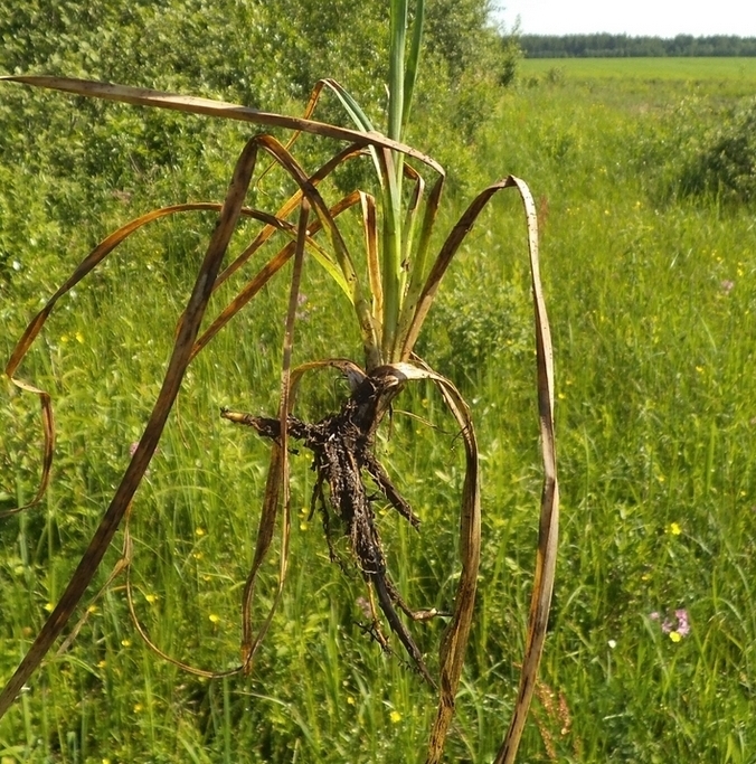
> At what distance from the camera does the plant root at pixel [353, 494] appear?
Approx. 56.1 centimeters.
